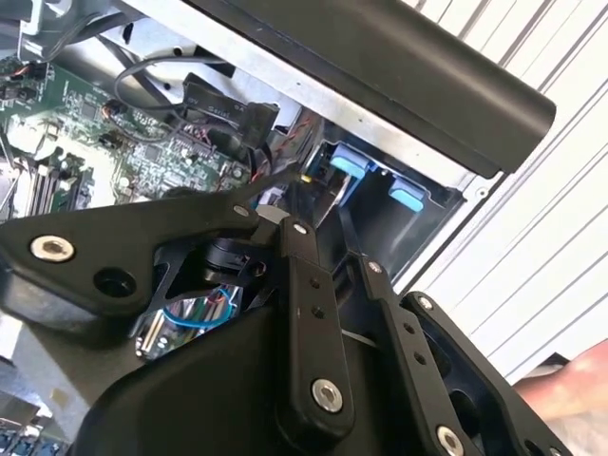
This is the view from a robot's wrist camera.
Along the optical axis, the spot at pixel [555, 368] lies beyond the spot at pixel [252, 98] by 0.366 m.
The direct distance between the spot at pixel [531, 26] and the spot at pixel [252, 98] works out to 0.214 m.
The spot at pixel [256, 119] sits 0.119 m from the camera.
Looking through the camera, the spot at pixel [345, 317] is about 0.116 m away.
The distance from the camera to the spot at pixel [531, 26] comes out to 0.270 m.
From the lens, the spot at pixel [353, 317] is about 0.111 m away.
A string stretched from the spot at pixel [353, 317] to the spot at pixel [345, 317] would measure 0.005 m.
The distance from the camera to the spot at pixel [395, 310] is 0.100 m.
